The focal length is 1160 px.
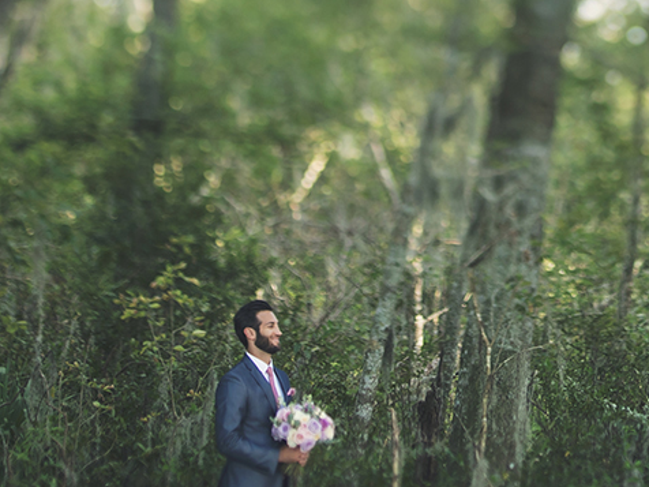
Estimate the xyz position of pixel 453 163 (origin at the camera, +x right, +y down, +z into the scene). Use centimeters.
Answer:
(111, -70, 999)

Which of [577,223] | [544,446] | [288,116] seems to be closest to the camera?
[544,446]

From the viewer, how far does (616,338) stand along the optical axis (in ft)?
24.3

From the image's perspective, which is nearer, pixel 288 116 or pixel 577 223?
pixel 577 223

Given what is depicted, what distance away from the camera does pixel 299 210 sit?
9072 mm

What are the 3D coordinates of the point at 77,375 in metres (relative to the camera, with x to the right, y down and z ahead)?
(-1.58, 0.85, 7.91)

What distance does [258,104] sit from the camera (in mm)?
11614

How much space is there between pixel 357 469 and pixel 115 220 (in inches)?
121

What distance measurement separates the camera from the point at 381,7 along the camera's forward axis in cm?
1435

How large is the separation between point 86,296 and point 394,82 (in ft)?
19.4

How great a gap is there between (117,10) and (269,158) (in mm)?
7257

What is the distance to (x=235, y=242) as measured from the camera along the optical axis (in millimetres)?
8355

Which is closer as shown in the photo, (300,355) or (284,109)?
(300,355)

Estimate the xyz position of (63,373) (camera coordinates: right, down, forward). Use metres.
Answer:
(-1.67, 0.84, 7.95)

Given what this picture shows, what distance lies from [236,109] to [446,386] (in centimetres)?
535

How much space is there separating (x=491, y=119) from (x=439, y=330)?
392 cm

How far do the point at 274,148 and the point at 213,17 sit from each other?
365 centimetres

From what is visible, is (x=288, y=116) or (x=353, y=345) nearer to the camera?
(x=353, y=345)

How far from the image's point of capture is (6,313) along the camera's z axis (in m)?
8.32

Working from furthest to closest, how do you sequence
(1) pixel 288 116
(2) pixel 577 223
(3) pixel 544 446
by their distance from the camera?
(1) pixel 288 116, (2) pixel 577 223, (3) pixel 544 446

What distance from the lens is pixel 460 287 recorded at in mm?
7837

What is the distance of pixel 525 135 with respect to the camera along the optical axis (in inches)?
413

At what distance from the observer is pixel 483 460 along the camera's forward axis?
6896 mm
